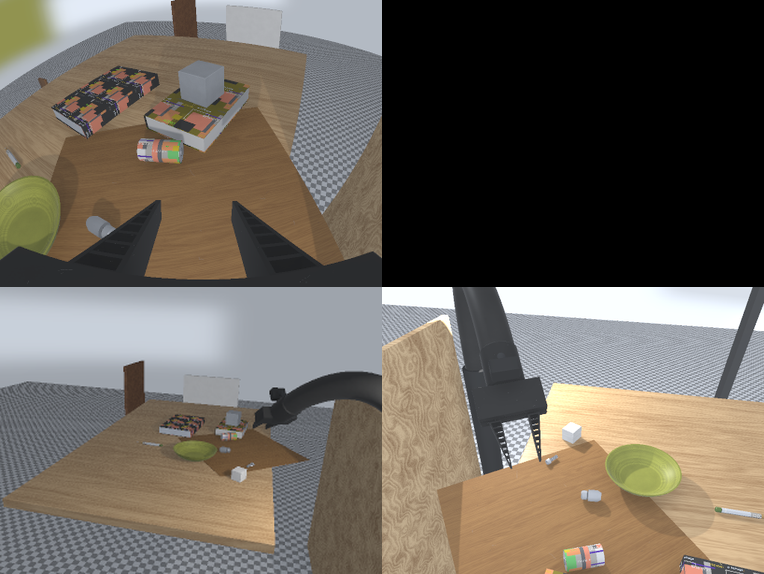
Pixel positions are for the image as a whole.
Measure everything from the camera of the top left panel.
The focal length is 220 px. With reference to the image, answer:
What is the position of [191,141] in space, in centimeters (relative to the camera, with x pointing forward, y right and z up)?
(33.1, 0.1, 0.3)

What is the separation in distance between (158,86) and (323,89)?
2.204 meters

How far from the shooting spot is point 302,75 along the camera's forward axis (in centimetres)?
49.4

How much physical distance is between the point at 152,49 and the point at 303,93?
1.812 meters

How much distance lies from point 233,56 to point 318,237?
0.530 metres

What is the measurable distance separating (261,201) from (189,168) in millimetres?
109

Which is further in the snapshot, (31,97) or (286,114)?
(31,97)

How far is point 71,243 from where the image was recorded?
0.757 ft

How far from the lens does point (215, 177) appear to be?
0.294m

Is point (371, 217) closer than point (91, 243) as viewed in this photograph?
No

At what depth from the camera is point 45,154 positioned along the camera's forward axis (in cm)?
35.5

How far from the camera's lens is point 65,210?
26.7cm

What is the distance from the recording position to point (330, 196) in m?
1.147

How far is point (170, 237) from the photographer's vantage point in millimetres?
236

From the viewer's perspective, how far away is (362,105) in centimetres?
178.6

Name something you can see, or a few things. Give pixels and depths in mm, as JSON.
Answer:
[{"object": "battery", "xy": [160, 151], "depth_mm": 299}, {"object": "book", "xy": [197, 117], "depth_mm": 343}, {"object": "cube", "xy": [202, 82], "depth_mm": 330}, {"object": "pencil", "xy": [13, 159], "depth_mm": 337}, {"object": "bowl", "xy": [20, 219], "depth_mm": 248}, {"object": "plug", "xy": [99, 226], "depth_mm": 226}]

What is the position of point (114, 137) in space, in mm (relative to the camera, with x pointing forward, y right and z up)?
(371, -134, 9)

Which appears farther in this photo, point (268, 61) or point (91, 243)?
point (268, 61)
